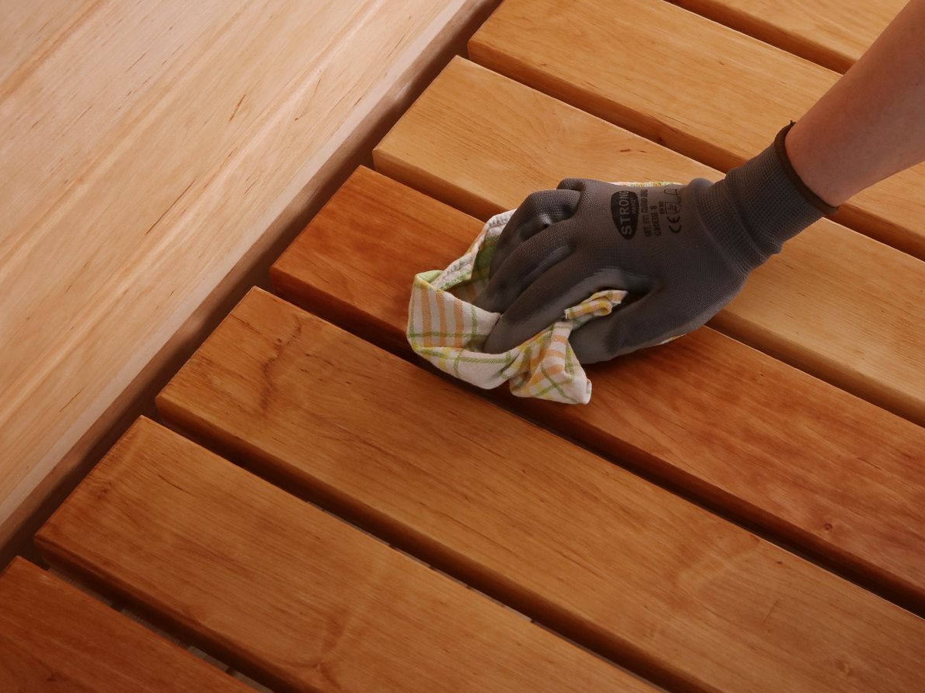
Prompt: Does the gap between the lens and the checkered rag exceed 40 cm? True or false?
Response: true

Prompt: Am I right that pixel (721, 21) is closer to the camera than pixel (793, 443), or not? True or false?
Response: false

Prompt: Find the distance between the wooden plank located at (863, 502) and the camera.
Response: About 100.5 cm.

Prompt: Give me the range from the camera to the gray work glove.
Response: About 101.5 cm.

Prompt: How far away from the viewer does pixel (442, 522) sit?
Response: Looks like 99.0 cm.

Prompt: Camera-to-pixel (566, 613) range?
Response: It's about 97.1 cm away.

